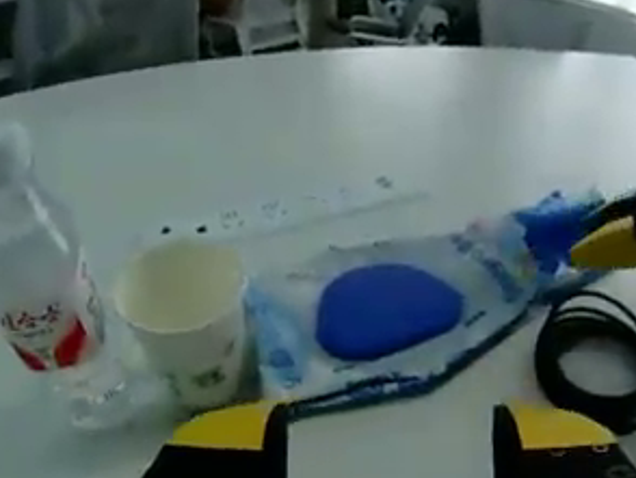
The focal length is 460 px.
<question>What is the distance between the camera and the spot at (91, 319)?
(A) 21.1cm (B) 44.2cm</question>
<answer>A</answer>
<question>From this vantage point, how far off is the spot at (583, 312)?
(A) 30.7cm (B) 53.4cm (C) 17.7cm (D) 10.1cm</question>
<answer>A</answer>
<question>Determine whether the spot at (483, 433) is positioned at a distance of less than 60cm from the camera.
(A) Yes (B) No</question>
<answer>A</answer>
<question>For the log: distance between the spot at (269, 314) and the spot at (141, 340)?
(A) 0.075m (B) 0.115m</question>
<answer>B</answer>
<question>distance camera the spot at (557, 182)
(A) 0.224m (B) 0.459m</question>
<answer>B</answer>
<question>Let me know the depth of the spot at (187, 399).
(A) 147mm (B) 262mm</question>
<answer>B</answer>
